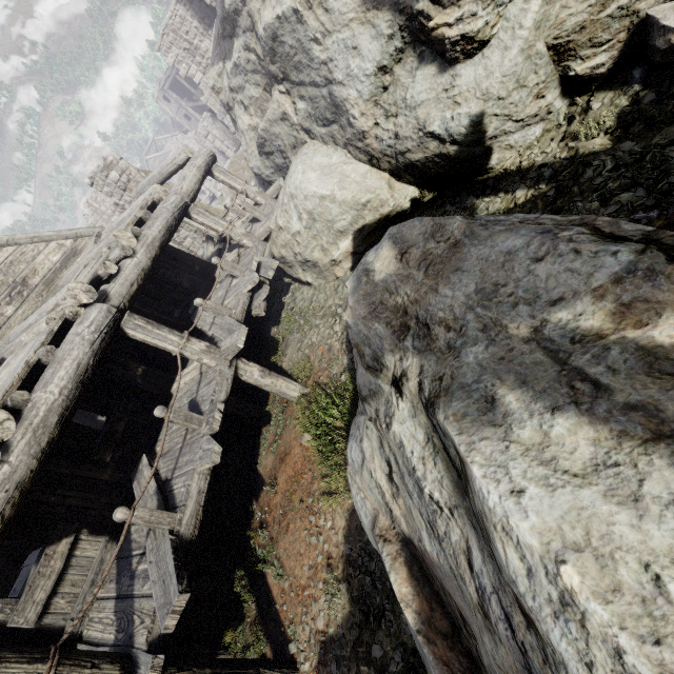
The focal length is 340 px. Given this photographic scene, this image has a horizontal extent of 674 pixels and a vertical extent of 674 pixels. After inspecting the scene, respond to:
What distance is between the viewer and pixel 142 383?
745 centimetres

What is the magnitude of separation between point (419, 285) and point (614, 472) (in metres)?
1.67

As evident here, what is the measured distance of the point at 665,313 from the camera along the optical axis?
4.22ft

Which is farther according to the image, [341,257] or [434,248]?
[341,257]

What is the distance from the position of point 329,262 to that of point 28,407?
6.26 m

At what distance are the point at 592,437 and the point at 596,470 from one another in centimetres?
12

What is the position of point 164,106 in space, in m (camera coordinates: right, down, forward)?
(-22.18, -29.64, 43.41)

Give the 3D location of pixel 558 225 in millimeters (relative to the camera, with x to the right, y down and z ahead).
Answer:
(1213, -608, 1844)

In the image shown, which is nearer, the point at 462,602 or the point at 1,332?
the point at 462,602

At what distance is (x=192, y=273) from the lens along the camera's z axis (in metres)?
10.4

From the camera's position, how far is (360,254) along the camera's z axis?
26.9 ft

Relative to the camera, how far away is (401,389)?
2.45m

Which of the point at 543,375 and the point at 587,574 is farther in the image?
the point at 543,375

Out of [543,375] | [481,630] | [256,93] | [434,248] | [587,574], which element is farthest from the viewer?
[256,93]

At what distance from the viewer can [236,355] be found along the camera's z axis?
6.85 m

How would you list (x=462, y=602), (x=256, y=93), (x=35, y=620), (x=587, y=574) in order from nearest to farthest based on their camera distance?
(x=587, y=574) < (x=462, y=602) < (x=35, y=620) < (x=256, y=93)

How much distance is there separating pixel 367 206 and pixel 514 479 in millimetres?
6917

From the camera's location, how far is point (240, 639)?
6.09 metres

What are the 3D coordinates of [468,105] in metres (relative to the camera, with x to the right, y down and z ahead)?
(2.07, -3.65, 5.32)

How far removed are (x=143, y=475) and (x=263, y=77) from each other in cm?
983

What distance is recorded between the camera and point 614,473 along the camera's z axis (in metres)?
1.16

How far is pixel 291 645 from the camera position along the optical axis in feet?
17.1

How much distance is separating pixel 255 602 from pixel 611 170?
9.02 m
